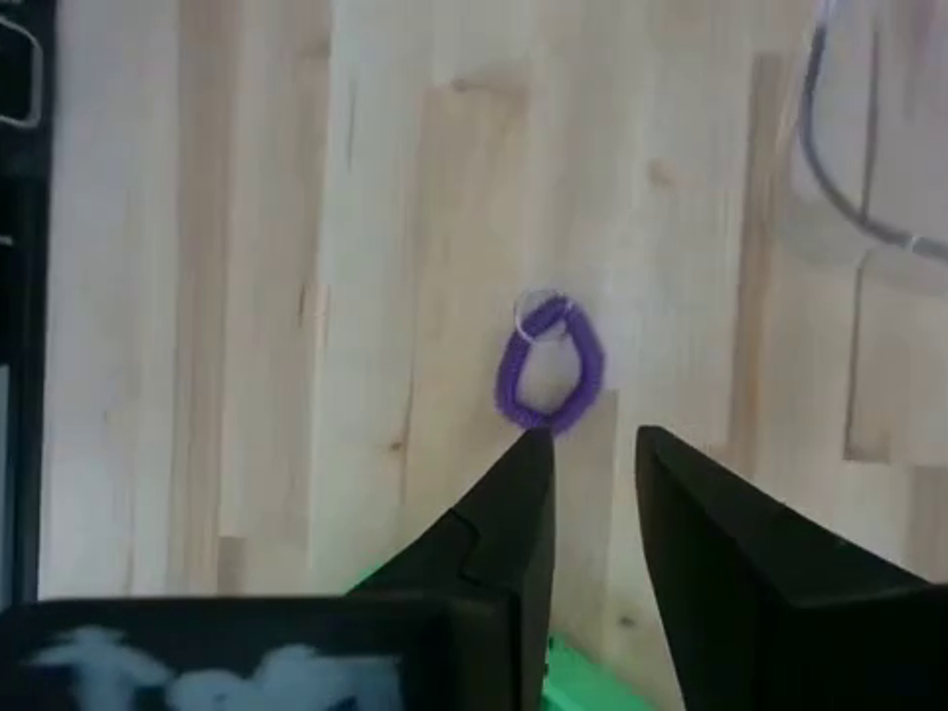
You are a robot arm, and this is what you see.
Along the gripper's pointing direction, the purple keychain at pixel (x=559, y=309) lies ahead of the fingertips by 15.4 centimeters.
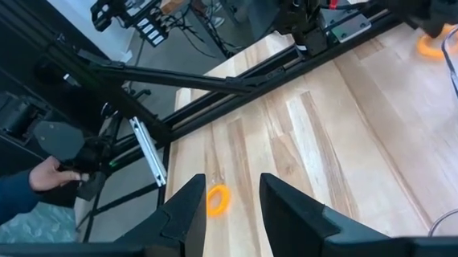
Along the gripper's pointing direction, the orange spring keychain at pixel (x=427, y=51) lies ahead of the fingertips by 28.0 centimeters.
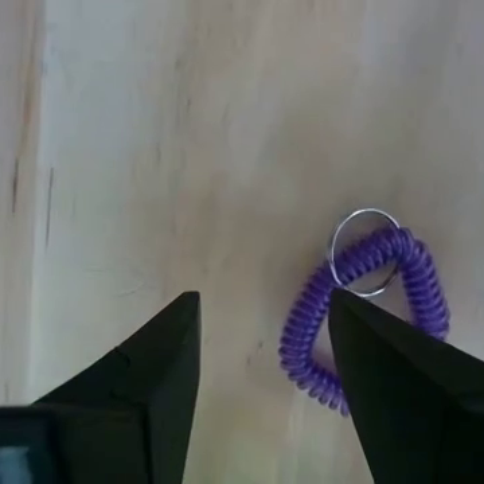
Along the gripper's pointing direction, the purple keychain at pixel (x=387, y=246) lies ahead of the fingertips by 1.6 centimeters.
